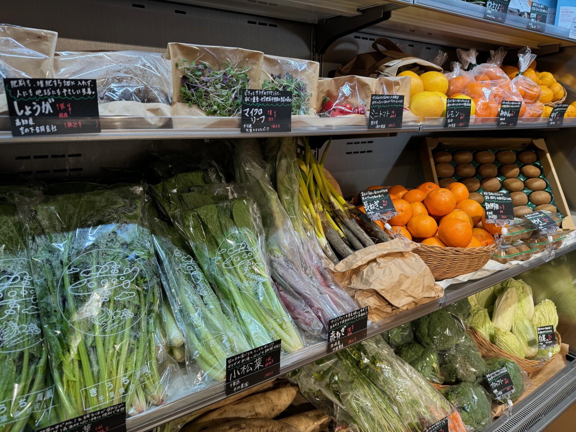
### The brown paper bag at x=386, y=278 is less than 20 inches from camera, true? True or false?
False

### Looking at this photo, what's the depth of the black chalkboard price tag at x=52, y=106? Give it in inches. Roughly is fine.
26

### how far between the bagged leafy greens at x=98, y=298 and pixel x=147, y=95
Give it in inches. Roughly is fine.
14

### Which of the bagged leafy greens at x=98, y=298 and the kiwi fruit tray is at the front, depth-wise?
bagged leafy greens

### Please tell me the depth of the wicker basket at x=499, y=352 as seen from the camera. Give it in inches. Roughly is fine.
55

### How far is pixel x=334, y=93 from where the picture was taken? Give it in inches. Roughly is fine.
41

